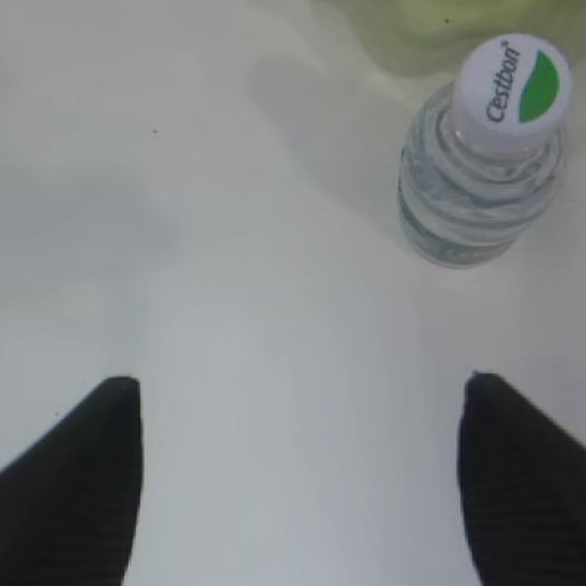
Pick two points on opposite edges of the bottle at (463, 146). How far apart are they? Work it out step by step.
True span ≈ 5.3 cm
Opposite edges: (408, 137), (561, 162)
Span in the image = √((561 - 408)² + (162 - 137)²) = 155 px
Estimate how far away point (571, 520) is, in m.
0.08
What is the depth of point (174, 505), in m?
0.37
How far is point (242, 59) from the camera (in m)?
0.41
